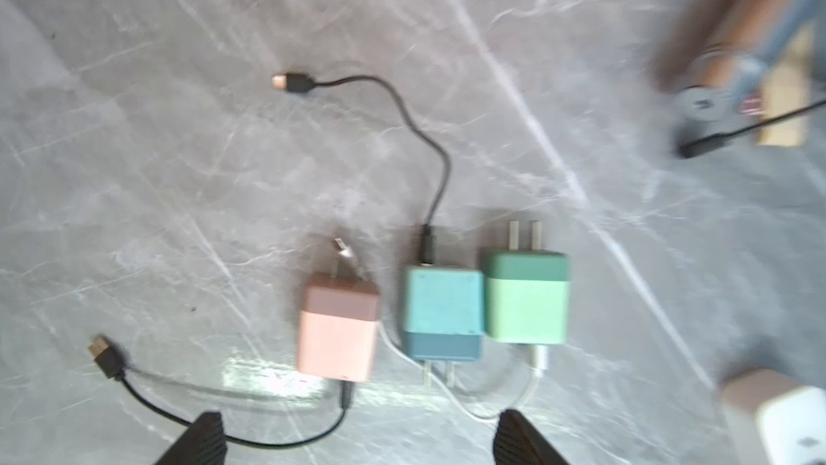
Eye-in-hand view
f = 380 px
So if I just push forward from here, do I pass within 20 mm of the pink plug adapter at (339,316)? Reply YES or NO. NO
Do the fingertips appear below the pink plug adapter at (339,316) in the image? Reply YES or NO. YES
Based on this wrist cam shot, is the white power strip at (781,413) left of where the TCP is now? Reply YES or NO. NO
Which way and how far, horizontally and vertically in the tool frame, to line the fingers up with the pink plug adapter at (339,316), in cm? left 1.3 cm / down 4.6 cm
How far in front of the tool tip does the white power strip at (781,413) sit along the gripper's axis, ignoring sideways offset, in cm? 7.6 cm
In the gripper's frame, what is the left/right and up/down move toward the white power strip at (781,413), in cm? right 22.5 cm / down 9.5 cm
